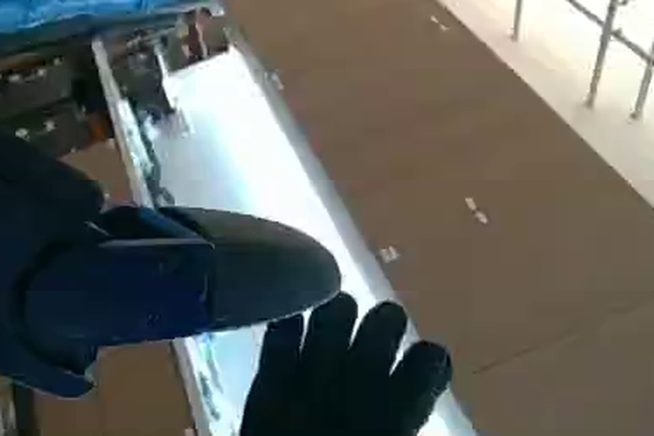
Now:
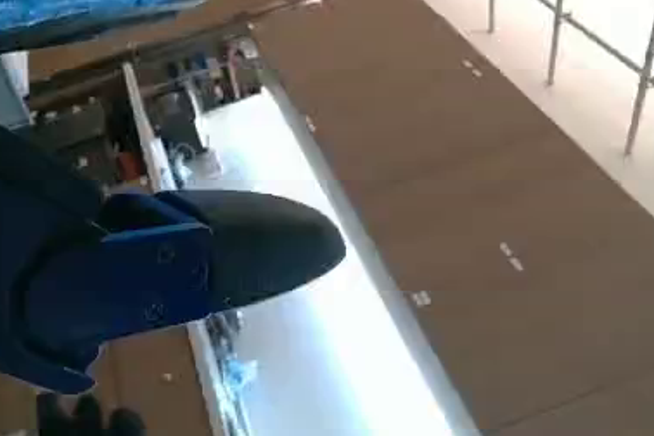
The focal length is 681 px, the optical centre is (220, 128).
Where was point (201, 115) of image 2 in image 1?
[169, 75]
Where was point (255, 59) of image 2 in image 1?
[221, 17]
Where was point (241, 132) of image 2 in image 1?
[210, 93]
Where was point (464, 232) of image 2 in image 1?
[431, 188]
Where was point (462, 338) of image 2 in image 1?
[429, 291]
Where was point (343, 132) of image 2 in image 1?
[311, 90]
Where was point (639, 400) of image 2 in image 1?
[597, 346]
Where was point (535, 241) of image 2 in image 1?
[500, 195]
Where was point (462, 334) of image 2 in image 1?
[429, 288]
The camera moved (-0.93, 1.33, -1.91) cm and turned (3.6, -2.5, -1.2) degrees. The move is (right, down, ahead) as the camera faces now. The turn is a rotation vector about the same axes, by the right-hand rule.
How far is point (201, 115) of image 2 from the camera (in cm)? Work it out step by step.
In image 1: (169, 75)
Lens distortion: small
Without the rotation = (169, 75) rotated by (-3.6, 2.5, 1.2) degrees = (200, 117)
Disparity in y = 117 - 115 = 2 px, too small to triangulate
Estimated depth: about 377.9 cm
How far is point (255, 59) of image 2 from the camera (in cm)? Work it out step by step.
In image 1: (221, 17)
Lens distortion: small
Without the rotation = (221, 17) rotated by (-3.6, 2.5, 1.2) degrees = (252, 61)
Disparity in x = 252 - 255 = -3 px, too small to triangulate
Estimated depth: about 382.9 cm
